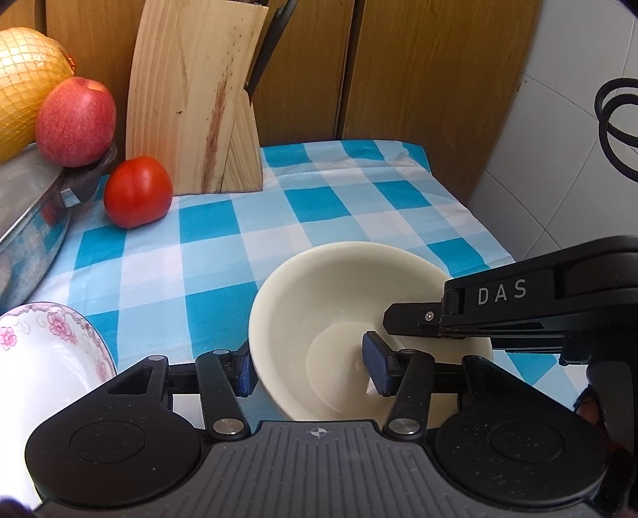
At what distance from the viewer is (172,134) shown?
239 mm

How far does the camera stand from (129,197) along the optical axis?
217mm

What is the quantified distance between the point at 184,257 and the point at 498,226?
2.036ft

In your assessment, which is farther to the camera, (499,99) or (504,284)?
(499,99)

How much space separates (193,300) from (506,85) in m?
0.61

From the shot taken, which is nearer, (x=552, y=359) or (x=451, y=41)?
(x=552, y=359)

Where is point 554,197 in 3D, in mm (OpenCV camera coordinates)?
(444, -135, 417)

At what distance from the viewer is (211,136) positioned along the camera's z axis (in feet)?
0.82

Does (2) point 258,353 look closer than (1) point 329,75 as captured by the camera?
Yes

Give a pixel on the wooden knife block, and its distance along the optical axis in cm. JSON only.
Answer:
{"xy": [191, 99], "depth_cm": 22.0}

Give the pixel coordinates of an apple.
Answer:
(75,121)

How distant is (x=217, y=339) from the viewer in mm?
188

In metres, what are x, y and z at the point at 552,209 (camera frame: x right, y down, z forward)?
(0.445, -0.113, 0.429)

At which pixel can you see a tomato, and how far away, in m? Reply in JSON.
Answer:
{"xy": [137, 192], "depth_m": 0.220}

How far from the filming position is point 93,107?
158 mm

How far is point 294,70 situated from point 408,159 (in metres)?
0.21

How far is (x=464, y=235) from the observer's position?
301 millimetres

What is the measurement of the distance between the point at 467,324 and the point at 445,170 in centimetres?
52.0

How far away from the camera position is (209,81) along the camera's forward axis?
0.692 ft

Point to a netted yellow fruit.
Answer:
(23, 88)

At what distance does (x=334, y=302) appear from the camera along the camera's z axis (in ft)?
0.52
